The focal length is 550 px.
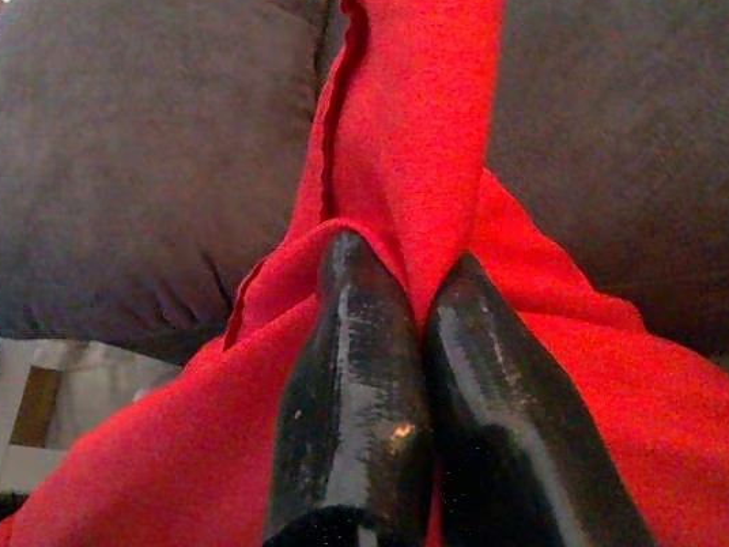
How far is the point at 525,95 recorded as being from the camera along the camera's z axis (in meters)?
0.326

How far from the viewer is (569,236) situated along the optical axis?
29.5cm

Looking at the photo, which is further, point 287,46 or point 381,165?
point 287,46

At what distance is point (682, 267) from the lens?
28.1 cm

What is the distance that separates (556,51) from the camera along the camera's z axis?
327 millimetres

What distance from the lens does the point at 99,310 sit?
0.286 metres

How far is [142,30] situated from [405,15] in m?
0.336

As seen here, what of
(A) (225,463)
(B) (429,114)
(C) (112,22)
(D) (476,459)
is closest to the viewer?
(D) (476,459)

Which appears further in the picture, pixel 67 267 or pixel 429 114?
pixel 67 267

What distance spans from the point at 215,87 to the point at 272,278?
0.859 feet

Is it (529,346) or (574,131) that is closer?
(529,346)

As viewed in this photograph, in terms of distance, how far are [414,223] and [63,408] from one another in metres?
1.167

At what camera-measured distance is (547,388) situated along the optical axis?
0.061 metres

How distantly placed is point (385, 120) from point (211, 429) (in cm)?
6.6

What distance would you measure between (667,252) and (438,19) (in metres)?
0.246

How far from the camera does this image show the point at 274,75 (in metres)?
0.364

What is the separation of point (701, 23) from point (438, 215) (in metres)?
0.302

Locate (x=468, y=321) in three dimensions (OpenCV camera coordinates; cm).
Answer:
(1.2, 0.6, 6.6)

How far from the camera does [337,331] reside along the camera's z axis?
0.064 m

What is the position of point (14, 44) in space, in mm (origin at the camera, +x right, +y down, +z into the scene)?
(-255, -167, 382)

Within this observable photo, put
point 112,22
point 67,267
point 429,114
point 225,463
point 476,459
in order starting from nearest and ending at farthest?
point 476,459 < point 429,114 < point 225,463 < point 67,267 < point 112,22

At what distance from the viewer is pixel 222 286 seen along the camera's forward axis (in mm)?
296

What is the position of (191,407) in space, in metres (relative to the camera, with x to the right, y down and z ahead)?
(-0.033, 0.026, 0.104)
